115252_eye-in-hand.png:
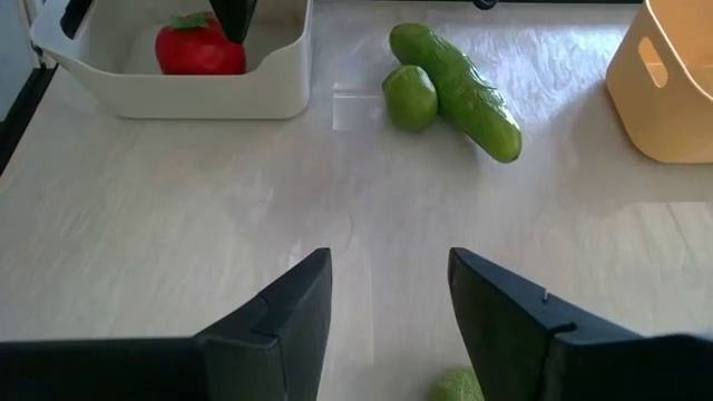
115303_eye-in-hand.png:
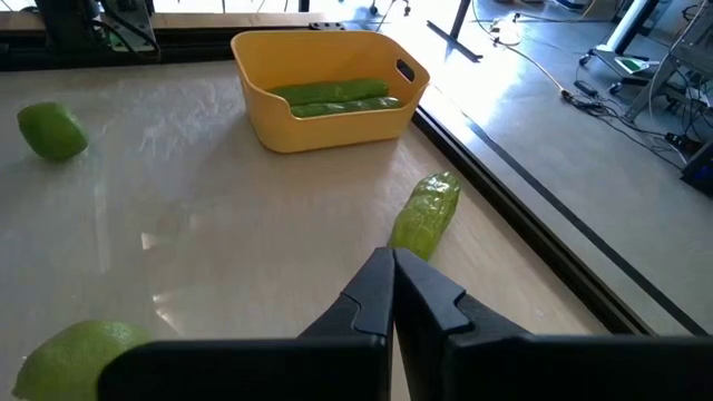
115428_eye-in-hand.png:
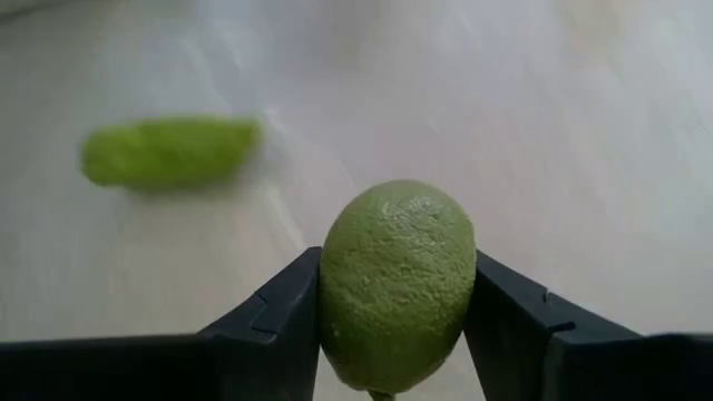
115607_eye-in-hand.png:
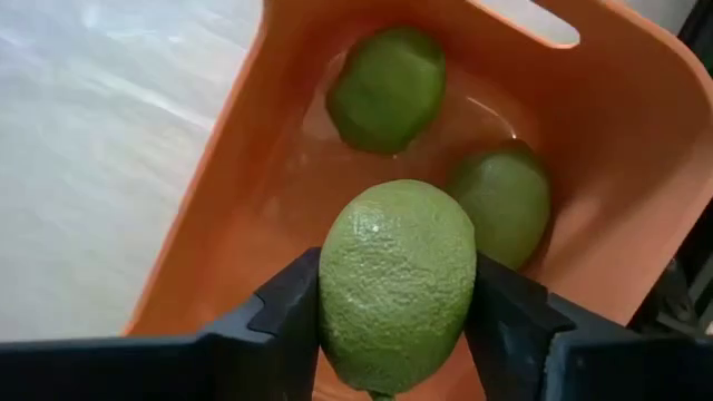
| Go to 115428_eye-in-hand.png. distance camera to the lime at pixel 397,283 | 8.1cm |
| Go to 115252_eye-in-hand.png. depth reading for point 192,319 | 24.8cm |
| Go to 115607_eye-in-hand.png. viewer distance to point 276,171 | 18.1cm |
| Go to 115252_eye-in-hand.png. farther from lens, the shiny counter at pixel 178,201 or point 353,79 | point 353,79 |
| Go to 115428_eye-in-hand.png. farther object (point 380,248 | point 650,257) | point 650,257 |
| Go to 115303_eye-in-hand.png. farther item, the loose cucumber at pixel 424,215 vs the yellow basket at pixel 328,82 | the yellow basket |
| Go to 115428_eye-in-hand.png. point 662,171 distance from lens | 24.3cm |
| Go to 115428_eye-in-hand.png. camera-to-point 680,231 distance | 23.3cm |
